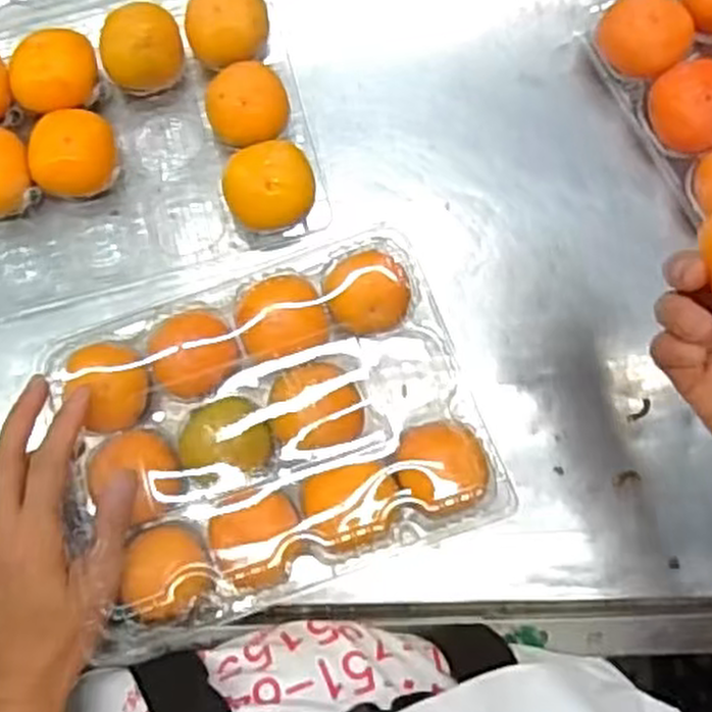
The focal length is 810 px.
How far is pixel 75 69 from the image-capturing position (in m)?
0.445

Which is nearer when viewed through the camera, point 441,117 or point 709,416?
point 709,416

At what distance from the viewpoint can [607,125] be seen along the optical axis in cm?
51.4

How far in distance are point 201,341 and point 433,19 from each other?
25.4 cm

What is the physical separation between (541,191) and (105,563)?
328mm

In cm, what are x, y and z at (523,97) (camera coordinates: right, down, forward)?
(10.4, -16.2, 50.8)

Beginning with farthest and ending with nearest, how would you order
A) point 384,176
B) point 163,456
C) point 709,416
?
1. point 384,176
2. point 163,456
3. point 709,416

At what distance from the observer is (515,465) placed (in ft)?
1.638

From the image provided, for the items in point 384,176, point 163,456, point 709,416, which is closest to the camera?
point 709,416

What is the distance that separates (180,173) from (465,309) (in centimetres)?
19.3

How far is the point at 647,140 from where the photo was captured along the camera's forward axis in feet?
1.619

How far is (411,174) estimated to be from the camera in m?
0.502

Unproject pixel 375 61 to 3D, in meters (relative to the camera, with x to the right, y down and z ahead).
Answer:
(0.013, -0.186, 0.501)

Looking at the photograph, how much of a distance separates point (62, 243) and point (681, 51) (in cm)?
37.9

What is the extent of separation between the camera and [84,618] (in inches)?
15.94

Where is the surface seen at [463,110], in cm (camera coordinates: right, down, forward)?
(6.7, -15.4, 50.6)

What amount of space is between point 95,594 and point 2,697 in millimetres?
62

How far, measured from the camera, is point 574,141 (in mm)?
511

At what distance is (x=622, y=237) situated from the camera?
51.0 centimetres

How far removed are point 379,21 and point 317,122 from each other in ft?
0.253

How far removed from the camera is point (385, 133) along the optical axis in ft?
1.647

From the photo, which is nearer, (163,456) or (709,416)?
(709,416)

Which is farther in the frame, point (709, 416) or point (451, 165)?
point (451, 165)
